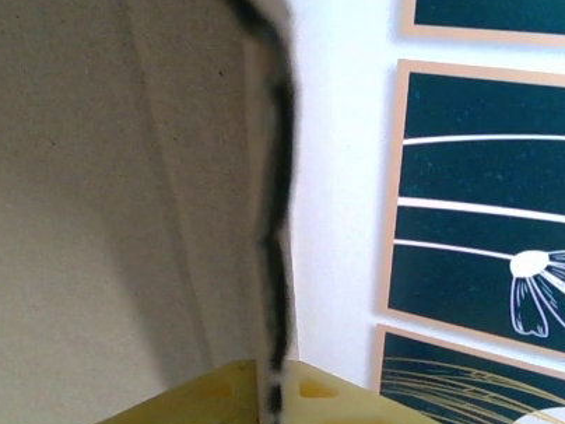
Q1. Measure how far the surface at (381, 329) and the surface at (467, 344) are from each other.
A1. 10.3 cm

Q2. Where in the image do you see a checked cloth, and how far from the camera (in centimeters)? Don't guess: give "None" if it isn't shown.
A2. None

Q3. Which is at less depth: the surface at (537, 184) or the surface at (478, 274)?
A3. The surface at (537, 184)

Q4. Find any dark patterned wall panels. Give the pixel, then the depth in centimeters. Don't guess: give "None" if it isn't shown.
A4. (544, 200), 52.4 cm

